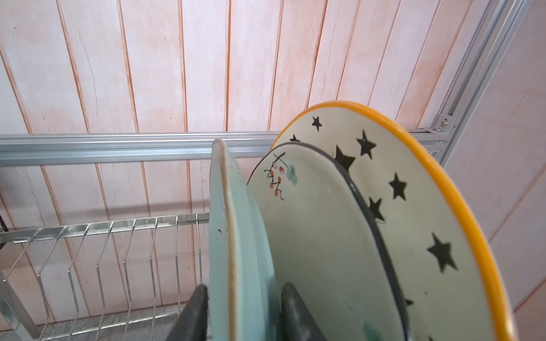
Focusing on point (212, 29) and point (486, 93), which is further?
point (486, 93)

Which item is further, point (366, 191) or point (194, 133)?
point (194, 133)

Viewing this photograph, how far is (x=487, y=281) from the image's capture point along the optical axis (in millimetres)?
80

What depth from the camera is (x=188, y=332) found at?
66mm

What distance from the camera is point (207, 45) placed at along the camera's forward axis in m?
0.315

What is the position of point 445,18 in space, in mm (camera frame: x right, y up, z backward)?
(279, 233, -408)

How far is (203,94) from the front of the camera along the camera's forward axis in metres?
0.343

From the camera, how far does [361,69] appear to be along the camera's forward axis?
1.341ft

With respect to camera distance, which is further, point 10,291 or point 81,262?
point 81,262

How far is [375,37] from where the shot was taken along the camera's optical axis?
0.389m

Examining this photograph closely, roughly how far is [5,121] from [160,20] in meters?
0.250

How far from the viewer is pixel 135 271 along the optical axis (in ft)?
1.445

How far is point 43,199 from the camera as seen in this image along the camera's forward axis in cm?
33.0

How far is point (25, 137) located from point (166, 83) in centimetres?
20.0

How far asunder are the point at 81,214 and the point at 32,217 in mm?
74

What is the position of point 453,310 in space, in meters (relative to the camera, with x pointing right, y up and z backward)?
(0.063, -0.046, -0.090)

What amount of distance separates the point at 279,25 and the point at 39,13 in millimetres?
305

